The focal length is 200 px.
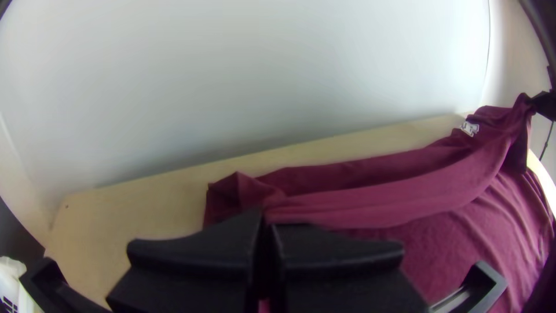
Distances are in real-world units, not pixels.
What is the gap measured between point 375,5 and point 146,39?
0.399 meters

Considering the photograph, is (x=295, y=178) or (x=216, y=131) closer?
(x=295, y=178)

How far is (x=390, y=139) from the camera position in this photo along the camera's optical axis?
9.73 inches

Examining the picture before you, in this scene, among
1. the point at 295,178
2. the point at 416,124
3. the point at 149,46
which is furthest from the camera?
the point at 416,124

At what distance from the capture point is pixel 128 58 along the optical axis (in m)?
0.221

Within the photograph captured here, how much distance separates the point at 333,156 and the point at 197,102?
22.1 cm

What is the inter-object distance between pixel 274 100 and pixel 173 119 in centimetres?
17.3

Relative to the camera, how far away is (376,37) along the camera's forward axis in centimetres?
29.0

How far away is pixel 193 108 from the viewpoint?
30.3 centimetres

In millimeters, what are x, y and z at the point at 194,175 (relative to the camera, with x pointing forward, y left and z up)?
(229, 83, -18)

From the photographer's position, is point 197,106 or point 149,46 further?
point 197,106

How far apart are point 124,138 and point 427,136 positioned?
1.712 ft

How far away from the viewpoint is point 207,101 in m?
0.302

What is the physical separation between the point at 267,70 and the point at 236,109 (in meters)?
0.082

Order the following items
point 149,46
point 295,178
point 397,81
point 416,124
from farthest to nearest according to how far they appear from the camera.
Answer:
point 397,81 > point 416,124 > point 149,46 > point 295,178

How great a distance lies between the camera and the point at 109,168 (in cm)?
31.8

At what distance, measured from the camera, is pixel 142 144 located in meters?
0.313

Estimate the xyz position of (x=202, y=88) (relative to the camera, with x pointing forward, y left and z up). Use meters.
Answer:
(0.288, 0.095, 0.111)

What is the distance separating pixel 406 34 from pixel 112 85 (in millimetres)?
580

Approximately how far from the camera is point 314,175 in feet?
0.625

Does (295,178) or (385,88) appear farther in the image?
(385,88)

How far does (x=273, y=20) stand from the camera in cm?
24.6

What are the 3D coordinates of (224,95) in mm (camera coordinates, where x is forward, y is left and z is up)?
(305, 63, 103)
